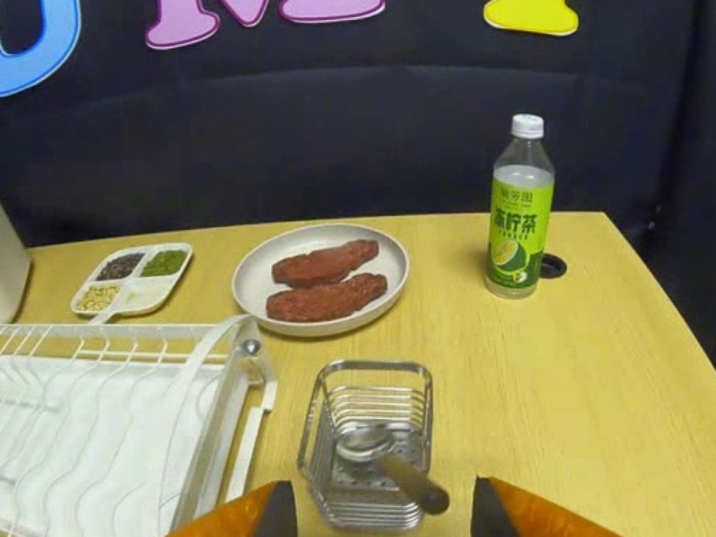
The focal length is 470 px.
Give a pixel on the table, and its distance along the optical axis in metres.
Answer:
(601, 416), 0.326 metres

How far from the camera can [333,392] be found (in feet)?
0.95

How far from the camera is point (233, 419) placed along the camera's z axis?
342 millimetres

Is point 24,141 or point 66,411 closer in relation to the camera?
point 66,411

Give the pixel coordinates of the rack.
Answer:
(66, 436)

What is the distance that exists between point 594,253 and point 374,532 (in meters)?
0.46

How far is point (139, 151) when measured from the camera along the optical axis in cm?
66.7

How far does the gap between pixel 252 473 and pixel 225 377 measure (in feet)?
0.29

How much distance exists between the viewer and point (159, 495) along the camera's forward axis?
28.3 cm

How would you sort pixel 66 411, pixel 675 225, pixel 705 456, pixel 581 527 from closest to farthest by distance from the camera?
pixel 581 527 < pixel 705 456 < pixel 66 411 < pixel 675 225

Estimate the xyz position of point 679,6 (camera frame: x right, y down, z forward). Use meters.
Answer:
(0.513, -0.521, 0.506)

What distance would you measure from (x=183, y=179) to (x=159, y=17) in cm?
30.4

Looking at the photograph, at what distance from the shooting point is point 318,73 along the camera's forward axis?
1.996 ft

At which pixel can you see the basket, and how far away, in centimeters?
(370, 443), 29.2 centimeters

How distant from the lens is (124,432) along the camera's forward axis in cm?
34.0

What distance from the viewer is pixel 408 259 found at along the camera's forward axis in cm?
51.9

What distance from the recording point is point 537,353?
402 mm

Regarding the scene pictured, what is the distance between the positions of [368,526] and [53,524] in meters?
0.26

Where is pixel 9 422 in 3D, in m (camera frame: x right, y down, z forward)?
(-0.358, 0.166, 0.348)

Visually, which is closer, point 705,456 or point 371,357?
point 705,456
